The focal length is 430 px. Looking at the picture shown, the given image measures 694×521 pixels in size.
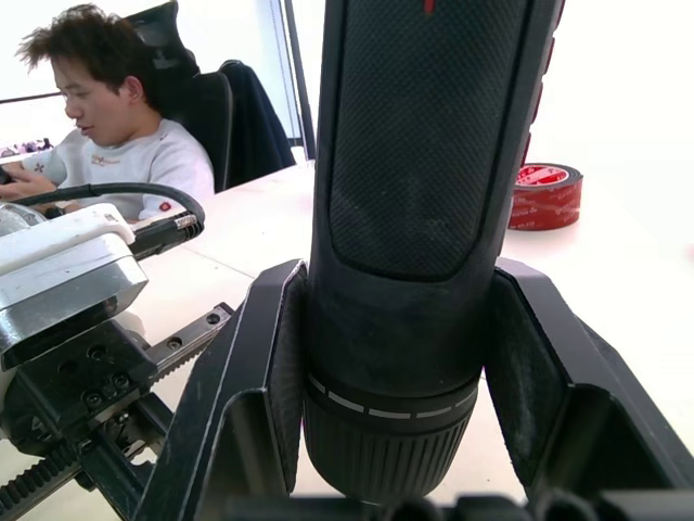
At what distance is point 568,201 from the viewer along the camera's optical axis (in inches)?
17.69

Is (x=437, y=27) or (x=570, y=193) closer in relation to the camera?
(x=437, y=27)

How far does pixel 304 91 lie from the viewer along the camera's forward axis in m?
1.081

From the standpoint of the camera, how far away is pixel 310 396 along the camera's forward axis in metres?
0.087

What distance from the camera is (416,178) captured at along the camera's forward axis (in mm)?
65

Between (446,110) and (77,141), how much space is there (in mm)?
1117

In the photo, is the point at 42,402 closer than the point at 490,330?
No

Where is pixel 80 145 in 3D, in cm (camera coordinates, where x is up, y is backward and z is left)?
(25.1, -95.1, 60.2)

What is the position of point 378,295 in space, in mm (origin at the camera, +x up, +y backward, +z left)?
(-6, -71, -5)

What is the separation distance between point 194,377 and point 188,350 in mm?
113

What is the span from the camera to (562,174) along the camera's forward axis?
47.2 centimetres

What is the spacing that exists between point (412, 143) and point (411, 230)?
0.044ft

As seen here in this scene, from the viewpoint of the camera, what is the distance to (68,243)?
0.121m

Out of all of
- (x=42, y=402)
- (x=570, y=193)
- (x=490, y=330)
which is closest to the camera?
(x=490, y=330)

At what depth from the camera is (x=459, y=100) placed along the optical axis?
6.1 cm

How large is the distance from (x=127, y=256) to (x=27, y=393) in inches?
2.14

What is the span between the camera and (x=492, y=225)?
68 millimetres

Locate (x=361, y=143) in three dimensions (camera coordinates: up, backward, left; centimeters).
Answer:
(1.7, -6.5, -0.2)

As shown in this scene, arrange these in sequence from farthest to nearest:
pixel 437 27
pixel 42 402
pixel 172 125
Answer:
pixel 172 125 → pixel 42 402 → pixel 437 27

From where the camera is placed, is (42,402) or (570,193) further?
(570,193)

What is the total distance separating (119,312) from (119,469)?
0.168 feet

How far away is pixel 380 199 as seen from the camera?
0.067 metres
